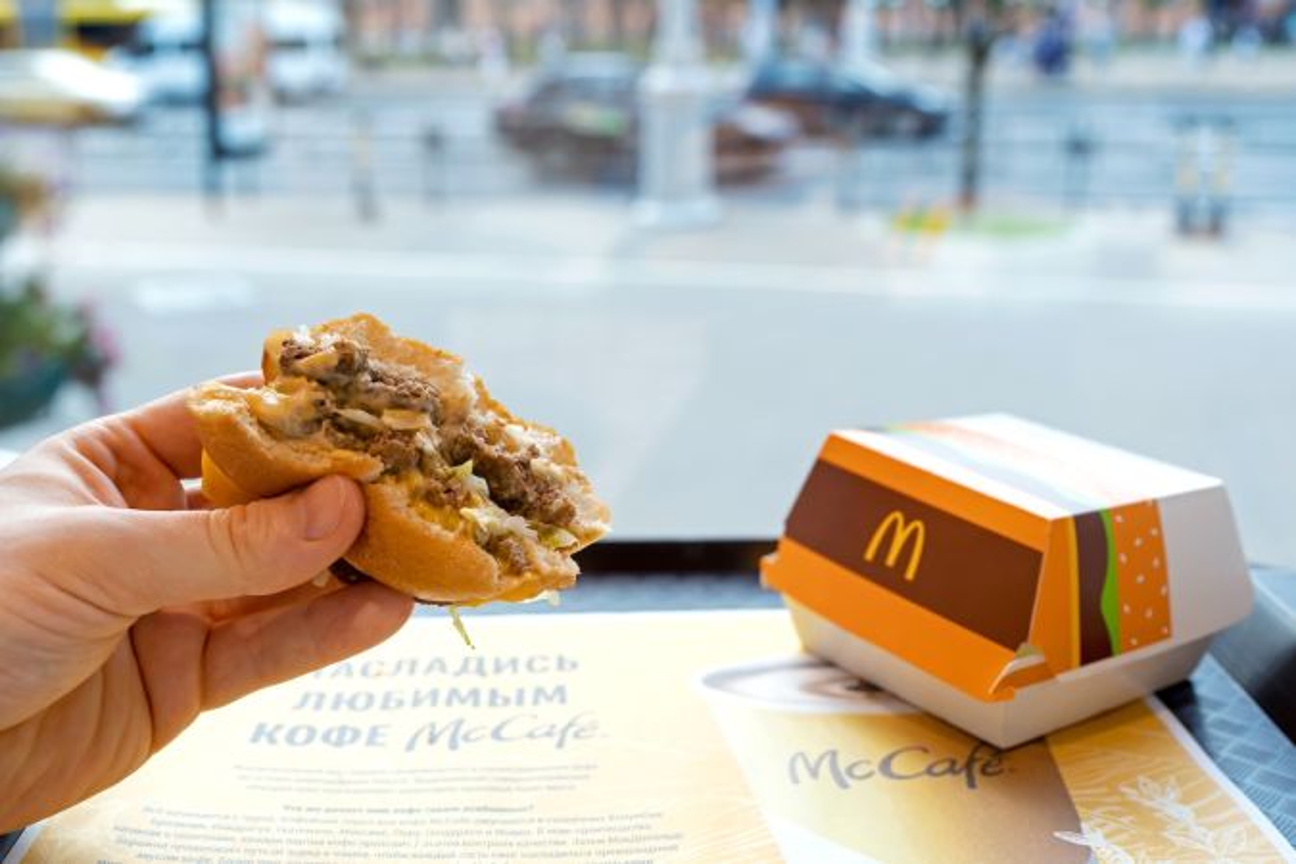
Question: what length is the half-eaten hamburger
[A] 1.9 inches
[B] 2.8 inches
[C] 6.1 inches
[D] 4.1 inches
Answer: [D]

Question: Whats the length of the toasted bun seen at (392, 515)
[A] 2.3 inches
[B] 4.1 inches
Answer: [B]

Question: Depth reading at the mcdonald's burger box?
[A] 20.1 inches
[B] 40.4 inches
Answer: [A]

